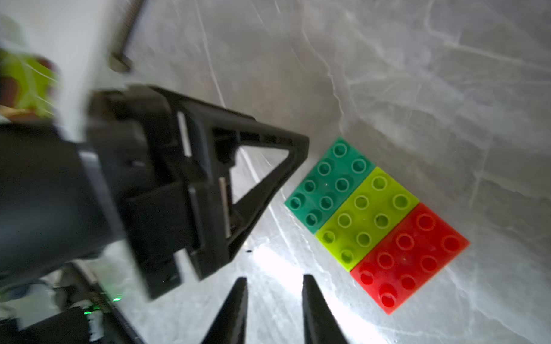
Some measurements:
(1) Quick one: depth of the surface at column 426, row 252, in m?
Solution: The camera is 0.124 meters from the surface at column 426, row 252.
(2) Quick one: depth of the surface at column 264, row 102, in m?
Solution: The camera is 0.214 meters from the surface at column 264, row 102.
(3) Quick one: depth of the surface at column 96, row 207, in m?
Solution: The camera is 0.070 meters from the surface at column 96, row 207.
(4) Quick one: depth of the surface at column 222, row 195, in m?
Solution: The camera is 0.077 meters from the surface at column 222, row 195.
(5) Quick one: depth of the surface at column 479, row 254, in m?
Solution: The camera is 0.147 meters from the surface at column 479, row 254.
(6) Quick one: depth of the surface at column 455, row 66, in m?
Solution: The camera is 0.158 meters from the surface at column 455, row 66.
